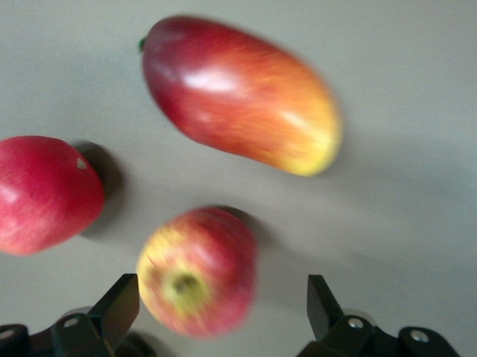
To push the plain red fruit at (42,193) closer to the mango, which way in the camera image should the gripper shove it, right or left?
right
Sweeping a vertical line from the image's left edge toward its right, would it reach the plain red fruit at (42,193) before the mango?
yes
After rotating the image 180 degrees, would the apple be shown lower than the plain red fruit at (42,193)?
no
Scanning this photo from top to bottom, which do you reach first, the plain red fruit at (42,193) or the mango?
the mango
